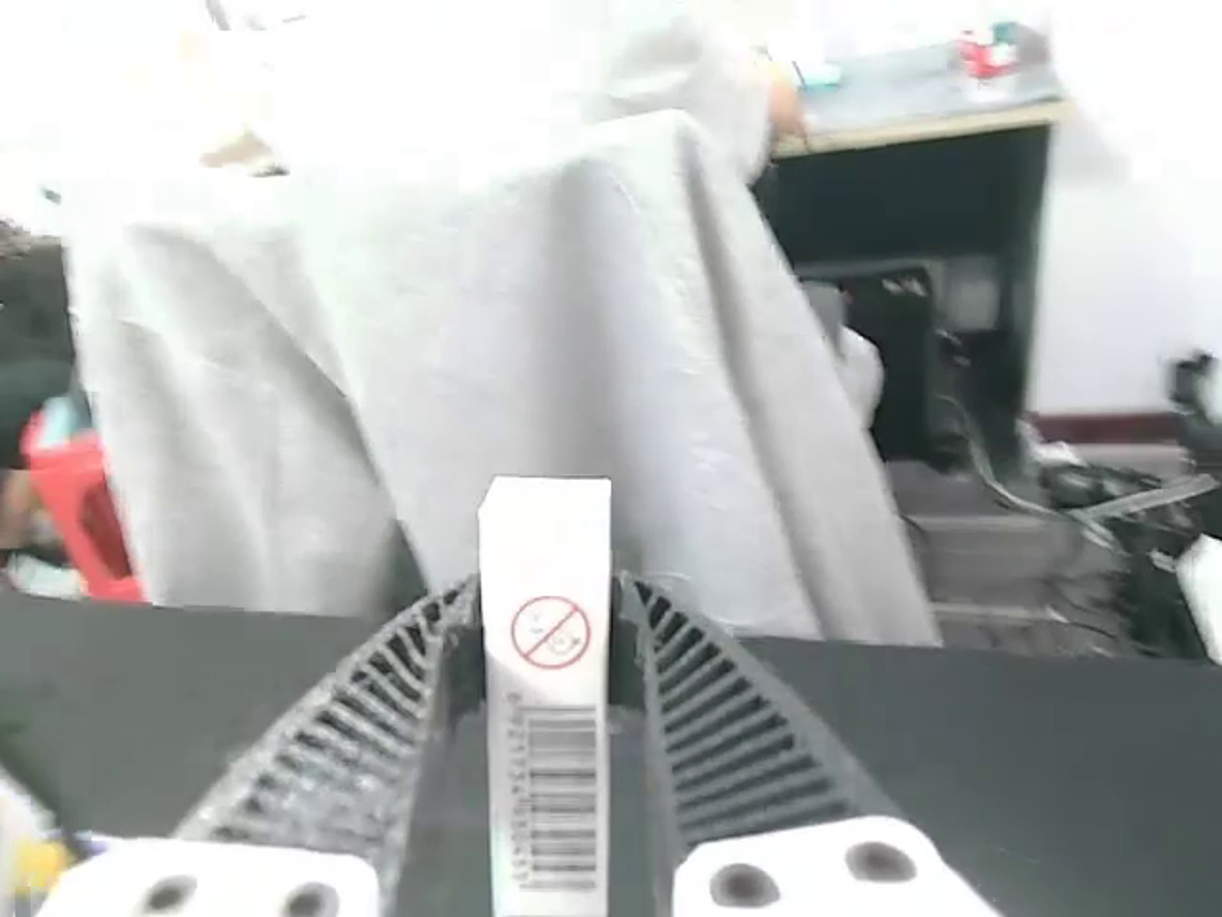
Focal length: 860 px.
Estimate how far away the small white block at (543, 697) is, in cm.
12.1
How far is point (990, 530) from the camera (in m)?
1.38
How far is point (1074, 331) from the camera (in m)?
1.50
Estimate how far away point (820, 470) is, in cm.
56.4
